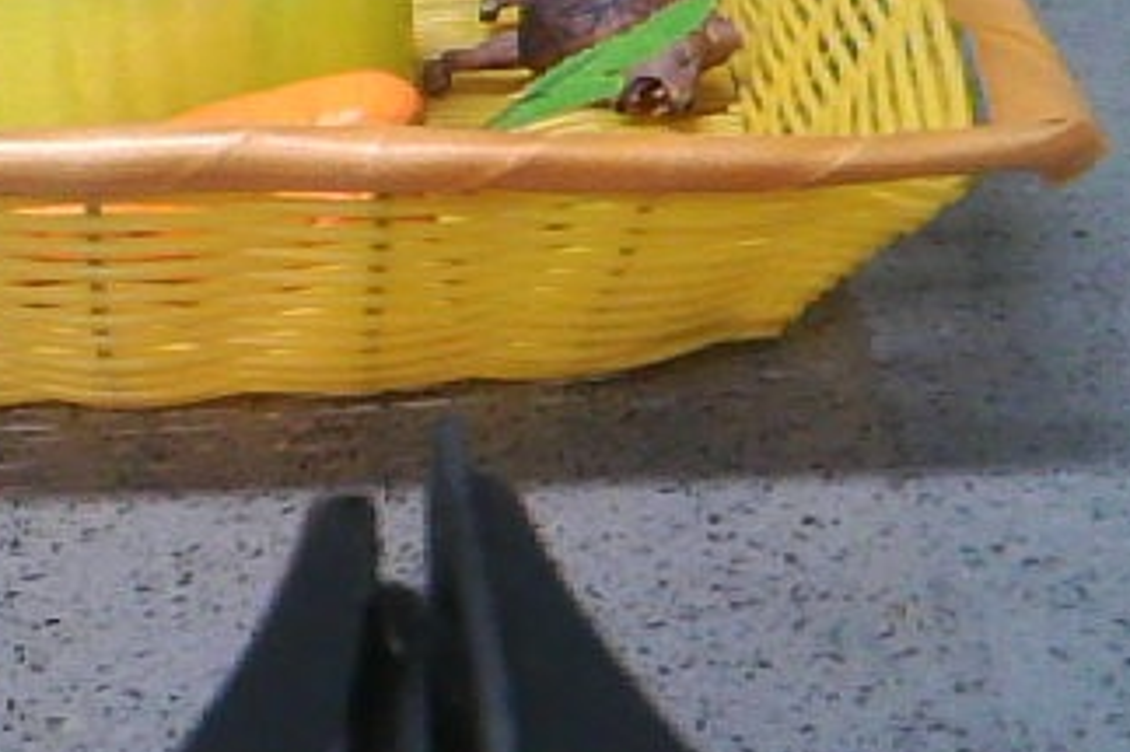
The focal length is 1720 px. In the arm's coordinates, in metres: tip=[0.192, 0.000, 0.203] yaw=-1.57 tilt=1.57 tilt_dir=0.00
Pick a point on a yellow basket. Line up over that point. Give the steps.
Yellow basket: at (187, 267)
Going straight down, the gripper lands: below the image
Offset right in the image ≈ -0.042 m
Offset up in the image ≈ 0.162 m
Image right, in the arm's axes = (cos(yaw), sin(yaw)) = (cos(-1.57), sin(-1.57)) = (0.001, -1.000)
Image up, in the arm's axes = (-sin(yaw), cos(yaw)) = (1.000, 0.001)
Move = offset right · image right + offset up · image up = -0.042 · (0.001, -1.000) + 0.162 · (1.000, 0.001) = (0.162, 0.042) m
Target = tip + move = (0.192, 0.000) + (0.162, 0.042) = (0.354, 0.042) m
Distance to move = √(0.162² + 0.042²) = 0.167 m
Lined up already (within 0.02 m)? 0.167 ≥ 0.02, so no
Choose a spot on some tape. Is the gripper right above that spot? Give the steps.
Tape: at (187, 1)
Going straight down, the gripper lands: below the image
Offset right in the image ≈ -0.051 m
Offset up in the image ≈ 0.257 m
Image right, in the arm's axes = (cos(yaw), sin(yaw)) = (cos(-1.57), sin(-1.57)) = (0.001, -1.000)
Image up, in the arm's axes = (-sin(yaw), cos(yaw)) = (1.000, 0.001)
Move = offset right · image right + offset up · image up = -0.051 · (0.001, -1.000) + 0.257 · (1.000, 0.001) = (0.257, 0.051) m
Target = tip + move = (0.192, 0.000) + (0.257, 0.051) = (0.449, 0.051) m
Distance to move = √(0.257² + 0.051²) = 0.262 m
Lined up (within 0.02 m)? 0.262 ≥ 0.02, so no
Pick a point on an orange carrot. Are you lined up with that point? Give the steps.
Orange carrot: at (292, 99)
Going straight down, the gripper lands: below the image
Offset right in the image ≈ -0.026 m
Offset up in the image ≈ 0.209 m
Image right, in the arm's axes = (cos(yaw), sin(yaw)) = (cos(-1.57), sin(-1.57)) = (0.001, -1.000)
Image up, in the arm's axes = (-sin(yaw), cos(yaw)) = (1.000, 0.001)
Move = offset right · image right + offset up · image up = -0.026 · (0.001, -1.000) + 0.209 · (1.000, 0.001) = (0.209, 0.026) m
Target = tip + move = (0.192, 0.000) + (0.209, 0.026) = (0.401, 0.026) m
Distance to move = √(0.209² + 0.026²) = 0.211 m
Lined up (within 0.02 m)? 0.211 ≥ 0.02, so no
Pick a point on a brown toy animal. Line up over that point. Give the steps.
Brown toy animal: at (589, 5)
Going straight down, the gripper lands: below the image
Offset right in the image ≈ 0.039 m
Offset up in the image ≈ 0.304 m
Image right, in the arm's axes = (cos(yaw), sin(yaw)) = (cos(-1.57), sin(-1.57)) = (0.001, -1.000)
Image up, in the arm's axes = (-sin(yaw), cos(yaw)) = (1.000, 0.001)
Move = offset right · image right + offset up · image up = 0.039 · (0.001, -1.000) + 0.304 · (1.000, 0.001) = (0.304, -0.039) m
Target = tip + move = (0.192, 0.000) + (0.304, -0.039) = (0.496, -0.039) m
Distance to move = √(0.304² + (-0.039)²) = 0.306 m
Lined up already (within 0.02 m)? 0.306 ≥ 0.02, so no
